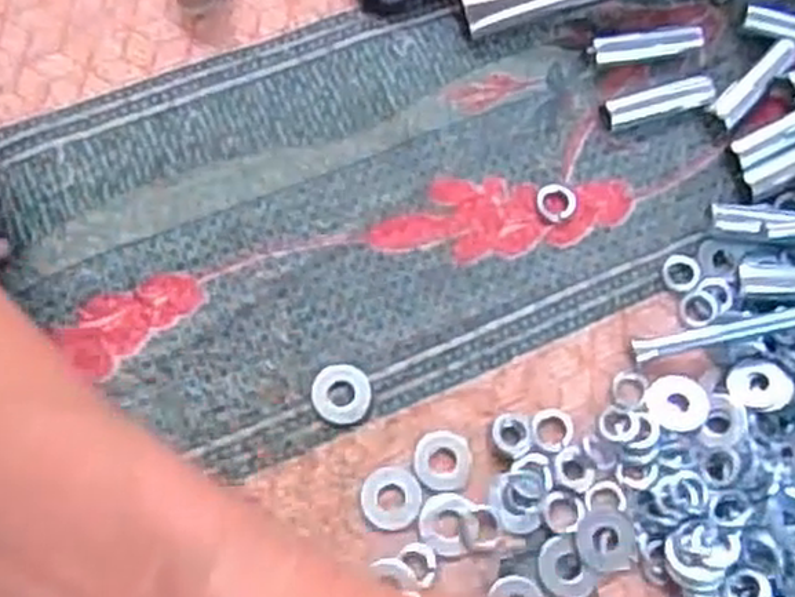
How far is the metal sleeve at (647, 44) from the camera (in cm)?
36.5
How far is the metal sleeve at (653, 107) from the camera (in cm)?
35.7
